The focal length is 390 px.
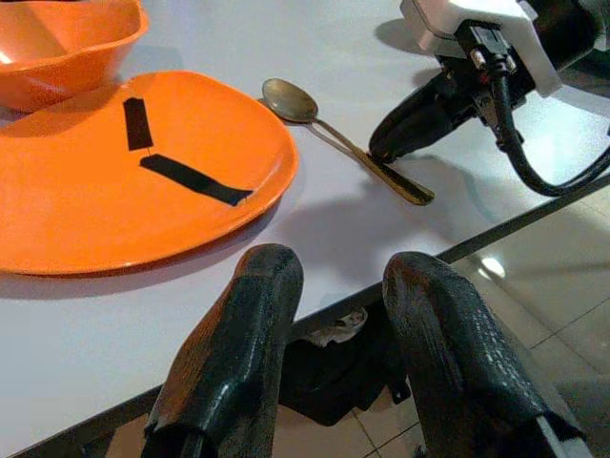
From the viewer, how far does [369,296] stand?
0.209m

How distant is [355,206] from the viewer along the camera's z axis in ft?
0.825

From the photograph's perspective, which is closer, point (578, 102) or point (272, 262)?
point (272, 262)

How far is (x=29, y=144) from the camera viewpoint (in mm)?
276

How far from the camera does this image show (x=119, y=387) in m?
0.163

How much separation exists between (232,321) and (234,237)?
16.3 centimetres

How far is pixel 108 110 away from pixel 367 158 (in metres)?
0.215

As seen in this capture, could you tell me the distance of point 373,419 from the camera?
0.813m

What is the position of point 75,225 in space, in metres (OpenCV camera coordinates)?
(-0.135, -0.002, 0.223)

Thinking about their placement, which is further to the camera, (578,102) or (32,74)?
(578,102)

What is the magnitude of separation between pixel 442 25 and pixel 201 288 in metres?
0.178

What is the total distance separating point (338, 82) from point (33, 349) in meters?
0.327

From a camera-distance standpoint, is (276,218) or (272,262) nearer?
(272,262)

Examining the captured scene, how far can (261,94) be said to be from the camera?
0.360 metres

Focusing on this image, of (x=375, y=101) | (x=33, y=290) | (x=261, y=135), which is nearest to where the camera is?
(x=33, y=290)

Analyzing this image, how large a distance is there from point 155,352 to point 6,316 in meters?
0.078

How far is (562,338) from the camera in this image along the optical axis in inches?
38.43

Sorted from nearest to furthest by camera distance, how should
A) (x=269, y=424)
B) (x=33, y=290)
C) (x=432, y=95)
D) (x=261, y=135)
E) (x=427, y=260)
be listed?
(x=269, y=424), (x=427, y=260), (x=33, y=290), (x=432, y=95), (x=261, y=135)

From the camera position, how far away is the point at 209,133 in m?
0.295

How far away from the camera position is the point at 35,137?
0.925 ft

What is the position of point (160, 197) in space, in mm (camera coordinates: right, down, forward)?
(-94, -20, 245)

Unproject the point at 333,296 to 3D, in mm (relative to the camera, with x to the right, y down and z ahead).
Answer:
(13, 35, 202)

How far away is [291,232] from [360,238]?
1.64 inches
